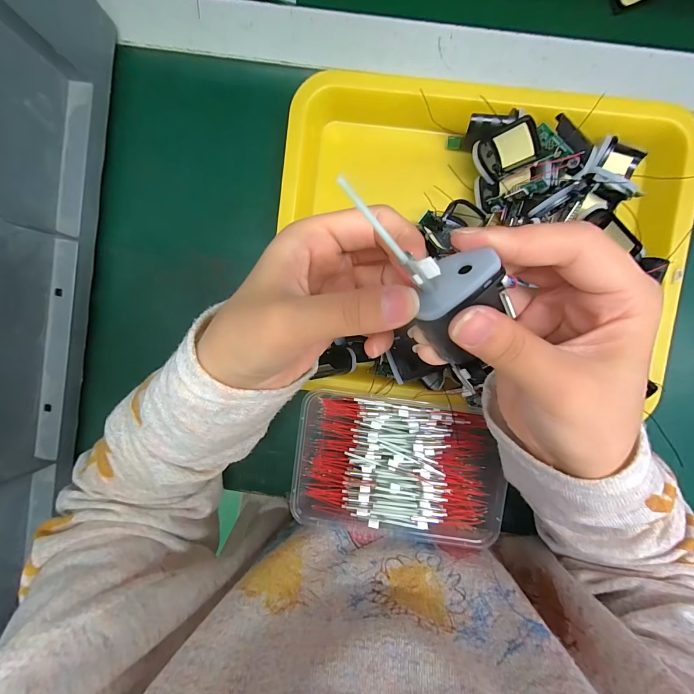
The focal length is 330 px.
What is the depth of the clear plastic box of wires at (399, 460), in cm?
28.0
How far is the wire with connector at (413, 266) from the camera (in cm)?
10.3
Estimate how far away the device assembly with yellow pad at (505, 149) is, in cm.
26.6
